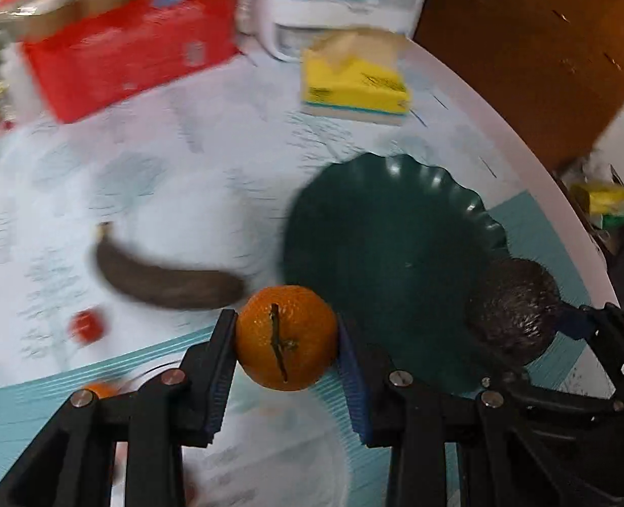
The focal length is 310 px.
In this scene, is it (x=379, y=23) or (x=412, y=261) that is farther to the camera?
(x=379, y=23)

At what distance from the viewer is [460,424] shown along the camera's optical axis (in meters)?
0.066

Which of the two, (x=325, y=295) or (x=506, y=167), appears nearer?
(x=325, y=295)

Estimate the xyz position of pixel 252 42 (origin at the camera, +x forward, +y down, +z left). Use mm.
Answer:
(425, -349, 90)

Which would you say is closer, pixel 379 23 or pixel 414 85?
pixel 379 23

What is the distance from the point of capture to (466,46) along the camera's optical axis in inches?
55.38

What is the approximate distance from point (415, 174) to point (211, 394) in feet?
0.954

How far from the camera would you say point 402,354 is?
234 mm

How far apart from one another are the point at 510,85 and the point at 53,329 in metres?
2.003

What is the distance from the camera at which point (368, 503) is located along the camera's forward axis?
0.183 metres

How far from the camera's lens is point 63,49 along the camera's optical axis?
0.198 m

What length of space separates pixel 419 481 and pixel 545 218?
1.456 ft

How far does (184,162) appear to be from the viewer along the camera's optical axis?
0.960ft

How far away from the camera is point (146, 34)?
259mm

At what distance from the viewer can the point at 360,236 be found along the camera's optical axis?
0.910ft

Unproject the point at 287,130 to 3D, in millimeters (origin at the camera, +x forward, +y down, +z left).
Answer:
(334, -139, 26)

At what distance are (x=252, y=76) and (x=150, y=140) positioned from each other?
0.172 metres

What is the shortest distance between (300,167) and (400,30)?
0.310m

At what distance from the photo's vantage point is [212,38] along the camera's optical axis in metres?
0.327

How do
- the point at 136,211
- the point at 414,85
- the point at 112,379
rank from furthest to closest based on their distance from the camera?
the point at 414,85 > the point at 136,211 > the point at 112,379

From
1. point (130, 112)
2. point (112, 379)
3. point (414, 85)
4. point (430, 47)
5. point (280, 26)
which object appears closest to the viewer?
point (112, 379)

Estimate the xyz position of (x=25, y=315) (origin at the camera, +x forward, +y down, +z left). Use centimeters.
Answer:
(19.1, 6.2, 25.9)

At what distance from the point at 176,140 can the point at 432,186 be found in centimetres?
28.0
